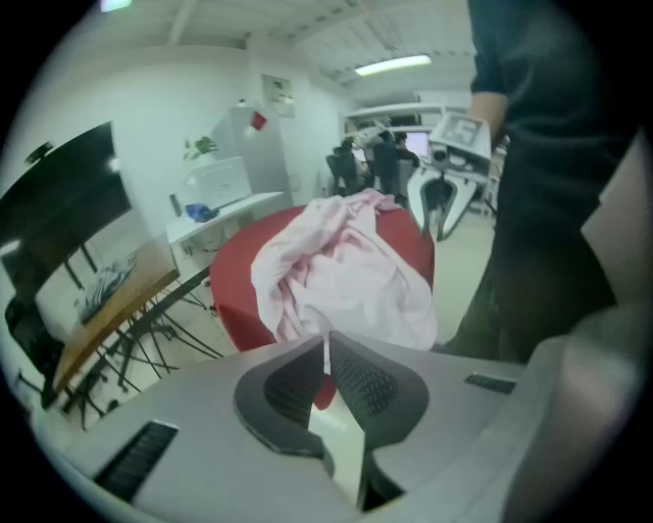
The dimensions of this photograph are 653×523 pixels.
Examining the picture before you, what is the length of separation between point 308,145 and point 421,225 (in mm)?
2521

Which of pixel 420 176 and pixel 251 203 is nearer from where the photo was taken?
pixel 420 176

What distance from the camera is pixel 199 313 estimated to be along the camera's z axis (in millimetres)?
1214

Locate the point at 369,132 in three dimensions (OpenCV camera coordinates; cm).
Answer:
(39.9, -117.4, 114.8)

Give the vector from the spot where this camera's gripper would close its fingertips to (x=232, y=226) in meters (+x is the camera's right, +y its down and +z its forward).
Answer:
(-0.496, -0.227, 0.604)

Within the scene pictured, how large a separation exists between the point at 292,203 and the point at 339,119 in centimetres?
234.4

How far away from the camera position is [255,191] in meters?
1.193

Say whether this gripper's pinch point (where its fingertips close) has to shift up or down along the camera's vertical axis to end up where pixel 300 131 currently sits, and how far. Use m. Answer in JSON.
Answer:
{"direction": "up", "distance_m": 1.882}

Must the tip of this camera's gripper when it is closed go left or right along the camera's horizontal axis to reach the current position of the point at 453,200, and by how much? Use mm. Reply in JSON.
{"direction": "right", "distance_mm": 150}

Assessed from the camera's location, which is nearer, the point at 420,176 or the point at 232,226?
the point at 420,176

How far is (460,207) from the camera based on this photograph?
147 mm

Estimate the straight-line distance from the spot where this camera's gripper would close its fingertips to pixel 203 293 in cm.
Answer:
195.0

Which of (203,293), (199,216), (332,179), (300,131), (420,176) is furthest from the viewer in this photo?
(332,179)

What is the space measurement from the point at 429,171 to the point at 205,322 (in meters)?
1.717

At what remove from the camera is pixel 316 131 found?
2.049 m

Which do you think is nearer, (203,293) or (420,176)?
(420,176)

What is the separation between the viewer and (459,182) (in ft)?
0.502

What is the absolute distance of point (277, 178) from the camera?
1330 mm

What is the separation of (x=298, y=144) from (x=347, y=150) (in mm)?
694

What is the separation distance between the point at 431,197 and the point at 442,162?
0.056 meters

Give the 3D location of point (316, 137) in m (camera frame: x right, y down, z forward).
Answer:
(-0.156, -1.970, 2.087)

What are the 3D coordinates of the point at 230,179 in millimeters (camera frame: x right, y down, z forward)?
(-525, -439, 702)

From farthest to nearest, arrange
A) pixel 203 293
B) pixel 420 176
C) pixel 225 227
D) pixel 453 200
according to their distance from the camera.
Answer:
pixel 203 293, pixel 225 227, pixel 420 176, pixel 453 200

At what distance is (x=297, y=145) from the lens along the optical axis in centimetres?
184.2

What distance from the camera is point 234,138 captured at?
908mm

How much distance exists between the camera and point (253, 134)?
39.78 inches

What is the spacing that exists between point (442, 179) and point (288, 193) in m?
1.534
